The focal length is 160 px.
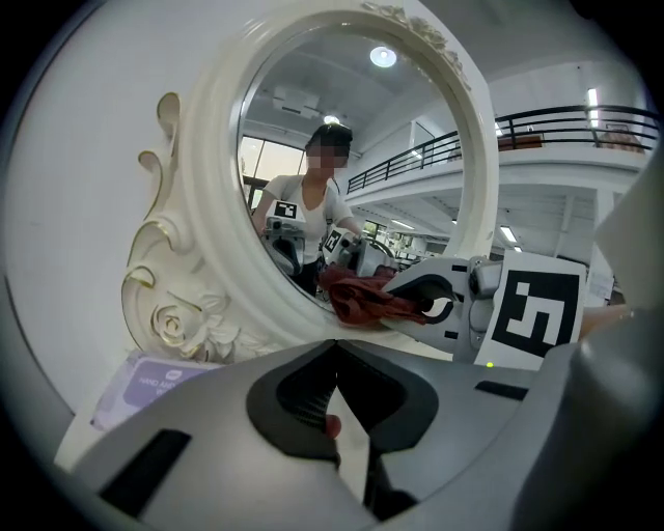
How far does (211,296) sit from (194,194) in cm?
9.4

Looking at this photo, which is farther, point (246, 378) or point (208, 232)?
point (208, 232)

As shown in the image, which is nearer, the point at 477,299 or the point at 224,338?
the point at 477,299

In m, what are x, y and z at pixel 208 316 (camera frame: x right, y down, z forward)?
(-0.128, 0.055, 0.129)

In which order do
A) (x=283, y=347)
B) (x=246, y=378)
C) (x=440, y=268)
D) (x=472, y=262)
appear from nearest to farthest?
(x=246, y=378)
(x=472, y=262)
(x=440, y=268)
(x=283, y=347)

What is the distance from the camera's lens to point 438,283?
14.0 cm

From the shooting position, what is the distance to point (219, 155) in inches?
3.90

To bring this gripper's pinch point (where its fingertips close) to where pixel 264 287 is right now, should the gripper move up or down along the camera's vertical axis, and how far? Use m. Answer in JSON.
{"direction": "up", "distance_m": 0.029}

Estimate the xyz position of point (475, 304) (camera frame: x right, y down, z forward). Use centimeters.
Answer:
(11.2, 3.3, 9.7)

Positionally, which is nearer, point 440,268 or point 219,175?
point 219,175

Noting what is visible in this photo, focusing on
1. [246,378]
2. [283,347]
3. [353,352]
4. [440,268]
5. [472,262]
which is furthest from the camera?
[283,347]

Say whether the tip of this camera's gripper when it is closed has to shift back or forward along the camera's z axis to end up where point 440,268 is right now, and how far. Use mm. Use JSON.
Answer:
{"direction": "forward", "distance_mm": 30}

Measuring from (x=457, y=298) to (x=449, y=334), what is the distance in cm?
3.3

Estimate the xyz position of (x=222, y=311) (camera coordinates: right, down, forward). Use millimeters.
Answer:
(-113, 49, 135)

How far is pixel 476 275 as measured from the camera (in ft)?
0.32

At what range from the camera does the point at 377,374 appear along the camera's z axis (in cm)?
6.6

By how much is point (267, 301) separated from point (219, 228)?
8.1cm

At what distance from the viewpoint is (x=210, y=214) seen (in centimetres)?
10.8

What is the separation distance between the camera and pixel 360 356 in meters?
0.08

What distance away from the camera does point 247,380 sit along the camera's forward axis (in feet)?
0.18

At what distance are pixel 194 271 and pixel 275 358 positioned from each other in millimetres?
115

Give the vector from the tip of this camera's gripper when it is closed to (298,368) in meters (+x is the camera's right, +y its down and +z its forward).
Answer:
(-0.026, -0.001, -0.042)

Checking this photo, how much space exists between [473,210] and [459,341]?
0.32 m

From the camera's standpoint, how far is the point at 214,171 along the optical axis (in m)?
0.10

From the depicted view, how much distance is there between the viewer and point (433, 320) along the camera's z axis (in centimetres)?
13.0

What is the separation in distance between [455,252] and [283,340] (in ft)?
1.17

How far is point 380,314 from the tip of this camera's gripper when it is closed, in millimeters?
55
